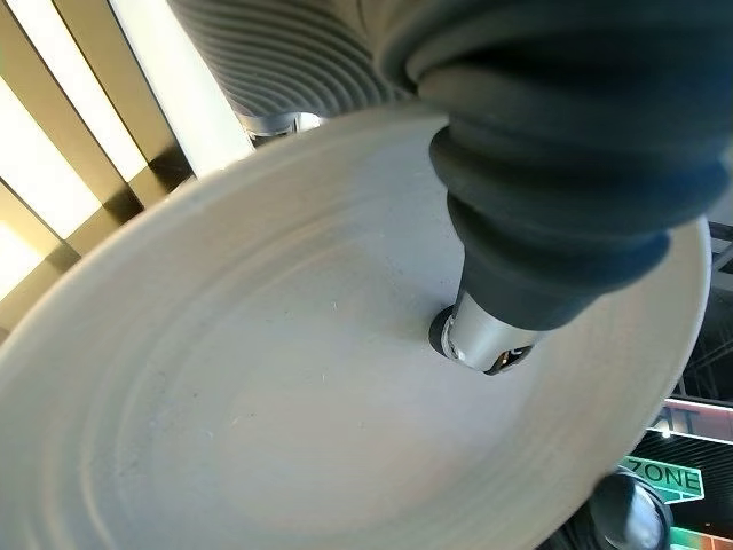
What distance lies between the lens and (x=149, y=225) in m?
0.07

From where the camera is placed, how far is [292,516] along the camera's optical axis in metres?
0.14

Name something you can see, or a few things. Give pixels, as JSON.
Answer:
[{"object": "plate", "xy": [288, 401]}]

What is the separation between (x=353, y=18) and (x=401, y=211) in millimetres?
39

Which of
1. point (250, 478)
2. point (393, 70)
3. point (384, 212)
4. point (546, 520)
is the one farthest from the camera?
point (546, 520)

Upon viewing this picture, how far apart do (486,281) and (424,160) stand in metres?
0.03

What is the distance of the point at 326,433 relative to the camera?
0.14 meters

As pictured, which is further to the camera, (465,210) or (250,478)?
(250,478)

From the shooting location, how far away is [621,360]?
6.28 inches

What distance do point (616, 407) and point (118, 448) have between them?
0.673 ft

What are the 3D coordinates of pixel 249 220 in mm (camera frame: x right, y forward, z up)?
(-26, 74, 15)

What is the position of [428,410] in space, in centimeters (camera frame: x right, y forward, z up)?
(2.3, 15.5, -5.0)

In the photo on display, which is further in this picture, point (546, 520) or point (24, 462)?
point (546, 520)

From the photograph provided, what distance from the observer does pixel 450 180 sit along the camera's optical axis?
0.07 m

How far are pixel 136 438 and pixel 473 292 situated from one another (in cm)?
9.3

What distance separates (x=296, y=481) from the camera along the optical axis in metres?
0.14

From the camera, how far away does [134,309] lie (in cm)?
7.4

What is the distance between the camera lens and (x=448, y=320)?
0.12m
